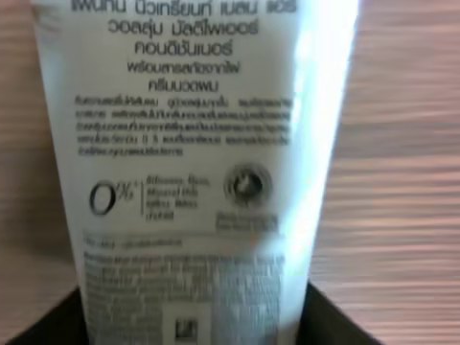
> I need to know whether the white tube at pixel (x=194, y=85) is less than 200 millimetres from the hand's fingertips. Return a boolean.
true
